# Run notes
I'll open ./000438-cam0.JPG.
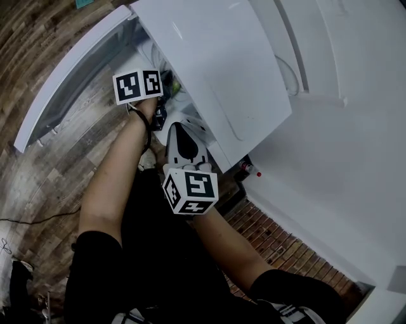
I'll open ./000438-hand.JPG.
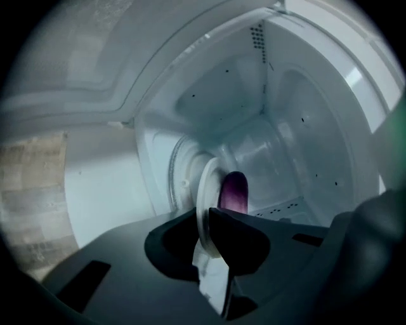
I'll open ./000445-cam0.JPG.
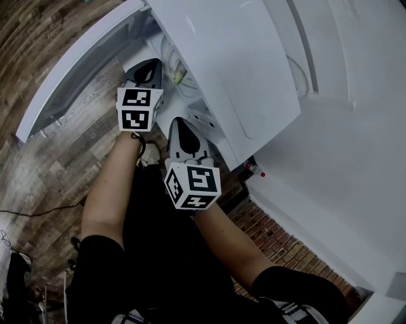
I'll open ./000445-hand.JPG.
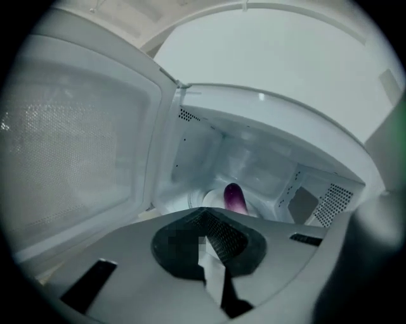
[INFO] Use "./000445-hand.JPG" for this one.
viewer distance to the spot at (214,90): 91 mm
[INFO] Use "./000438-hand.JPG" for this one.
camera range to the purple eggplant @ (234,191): 131 mm
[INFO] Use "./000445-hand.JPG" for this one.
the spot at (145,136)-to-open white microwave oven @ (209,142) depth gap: 151 mm
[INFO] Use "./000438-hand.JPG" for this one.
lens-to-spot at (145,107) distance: 102 mm
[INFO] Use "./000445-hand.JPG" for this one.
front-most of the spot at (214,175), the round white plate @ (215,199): the round white plate @ (215,199)
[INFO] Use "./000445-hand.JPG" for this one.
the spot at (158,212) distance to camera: 172 mm
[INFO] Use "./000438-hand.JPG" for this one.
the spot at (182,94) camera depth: 105 mm
